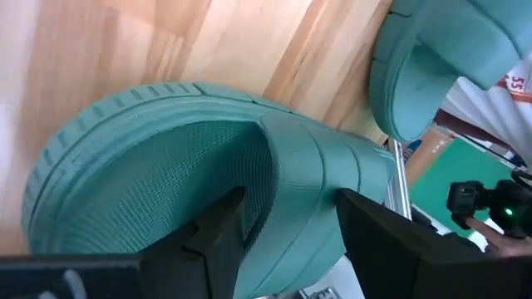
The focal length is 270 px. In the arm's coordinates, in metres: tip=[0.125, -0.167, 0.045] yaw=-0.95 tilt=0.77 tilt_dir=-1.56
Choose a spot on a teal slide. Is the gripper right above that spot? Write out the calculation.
Teal slide: at (450, 38)
Spot straight below the gripper: (293, 198)
Offset right in the picture ~ 0.112 m
Offset up in the picture ~ 0.036 m
Picture right, in the arm's axes = (cos(yaw), sin(yaw)) = (cos(-0.95), sin(-0.95)) = (0.582, -0.813)
Picture up, in the arm's axes = (-sin(yaw), cos(yaw)) = (0.813, 0.582)
Move = offset right * picture right + offset up * picture up = 0.112 * (0.582, -0.813) + 0.036 * (0.813, 0.582) = (0.094, -0.070) m
New position = tip + move = (0.125, -0.167) + (0.094, -0.070) = (0.219, -0.237) m
Distance to move = sqrt(0.094**2 + (-0.070)**2) = 0.117 m
Lined up (within 0.02 m)? 0.117 >= 0.02, so no
